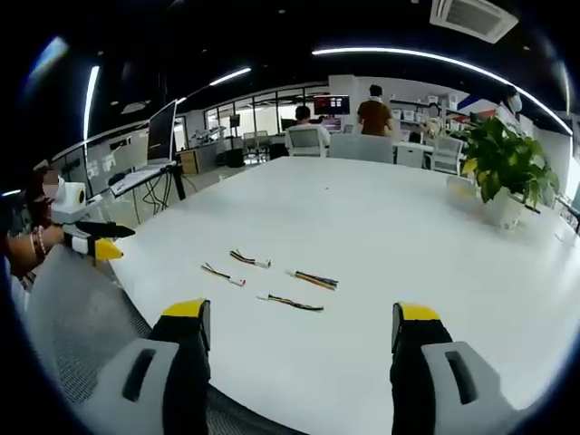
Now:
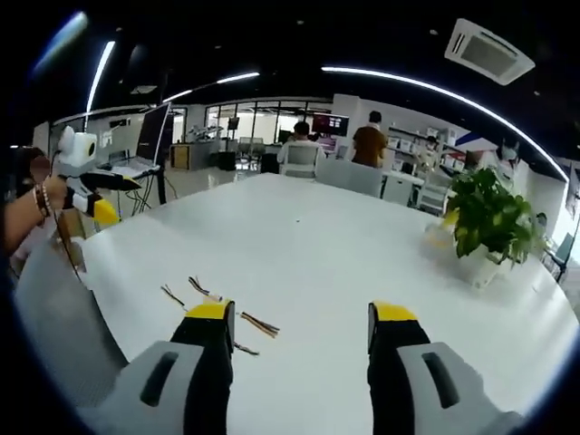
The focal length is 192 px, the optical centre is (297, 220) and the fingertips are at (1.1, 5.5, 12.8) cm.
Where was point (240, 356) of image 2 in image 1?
[301, 314]
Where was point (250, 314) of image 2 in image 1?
[304, 273]
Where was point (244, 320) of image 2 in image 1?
[298, 279]
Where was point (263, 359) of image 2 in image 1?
[325, 313]
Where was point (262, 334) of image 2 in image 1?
[321, 289]
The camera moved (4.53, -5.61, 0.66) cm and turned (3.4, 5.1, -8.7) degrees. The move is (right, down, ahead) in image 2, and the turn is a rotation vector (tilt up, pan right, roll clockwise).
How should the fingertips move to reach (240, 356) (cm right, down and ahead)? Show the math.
In image 1: (301, 314)
Lens distortion: too large to triangulate
Depth by eye ≈ 21.2 cm
Right of the camera ≈ -8.0 cm
Down from the camera ≈ 19.2 cm
From the fingertips = (right, down, depth) - fingertips = (-8.0, 19.2, 21.2) - (1.1, 5.5, 12.8) = (-9.1, 13.7, 8.4) cm
Between the fingers? no
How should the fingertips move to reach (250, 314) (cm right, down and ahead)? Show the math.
In image 1: (304, 273)
Lens distortion: too large to triangulate
Depth by eye ≈ 28.5 cm
Right of the camera ≈ -7.8 cm
Down from the camera ≈ 15.7 cm
From the fingertips = (right, down, depth) - fingertips = (-7.8, 15.7, 28.5) - (1.1, 5.5, 12.8) = (-8.9, 10.2, 15.7) cm
Between the fingers? no
